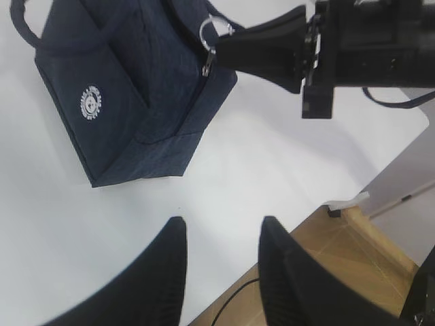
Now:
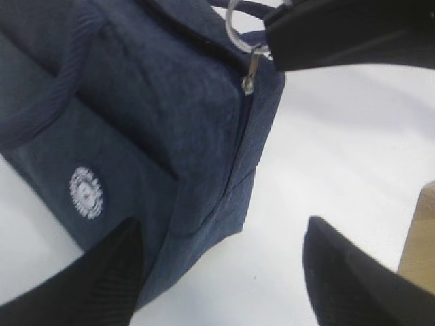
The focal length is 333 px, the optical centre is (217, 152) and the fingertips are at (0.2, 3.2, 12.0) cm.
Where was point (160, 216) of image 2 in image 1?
[132, 127]
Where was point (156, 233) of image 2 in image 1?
[126, 137]
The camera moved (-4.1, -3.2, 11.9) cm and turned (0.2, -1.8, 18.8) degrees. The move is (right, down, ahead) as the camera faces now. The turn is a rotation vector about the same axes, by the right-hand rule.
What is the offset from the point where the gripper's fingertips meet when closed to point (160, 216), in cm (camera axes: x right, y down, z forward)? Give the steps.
Same point in image 1: (132, 127)
Lens distortion: small
With the camera's turn undone = (132, 127) rotated by (-0.2, 1.8, -18.8) degrees = (140, 155)
Shift in y = 155 - 216 = -61 px
Pixels from centre = 155 - 152 = 3 px
Depth = (focal length · move down - pixels from centre · move ahead) / shift = (333 · (-3.2) - 3 · 11.9) / (-61) = (-1065.6 - 35.7) / (-61) = -1101.3 / (-61) = 18.1 cm
Right of the camera = (x - centre x) · depth / focal length = (160 - 217) · 18.1 / 333 = -3.1 cm
Down from the camera = (y - centre y) · depth / focal length = (216 - 152) · 18.1 / 333 = 3.5 cm
Offset = (right, down, depth) - fingertips = (-3.1, 3.5, 18.1) - (0.2, 3.2, 12.0) = (-3.3, 0.3, 6.1) cm
Between the fingers? no
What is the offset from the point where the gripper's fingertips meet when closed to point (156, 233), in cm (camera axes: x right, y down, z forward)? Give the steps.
Same point in image 1: (126, 137)
Lens distortion: small
With the camera's turn undone = (126, 137) rotated by (-0.2, 1.8, -18.8) degrees = (137, 166)
Shift in y = 166 - 233 = -67 px
Pixels from centre = 166 - 152 = 14 px
Depth = (focal length · move down - pixels from centre · move ahead) / shift = (333 · (-3.2) - 14 · 11.9) / (-67) = (-1065.6 - 166.6) / (-67) = -1232.2 / (-67) = 18.4 cm
Right of the camera = (x - centre x) · depth / focal length = (156 - 217) · 18.4 / 333 = -3.4 cm
Down from the camera = (y - centre y) · depth / focal length = (233 - 152) · 18.4 / 333 = 4.5 cm
Offset = (right, down, depth) - fingertips = (-3.4, 4.5, 18.4) - (0.2, 3.2, 12.0) = (-3.6, 1.3, 6.4) cm
Between the fingers? no
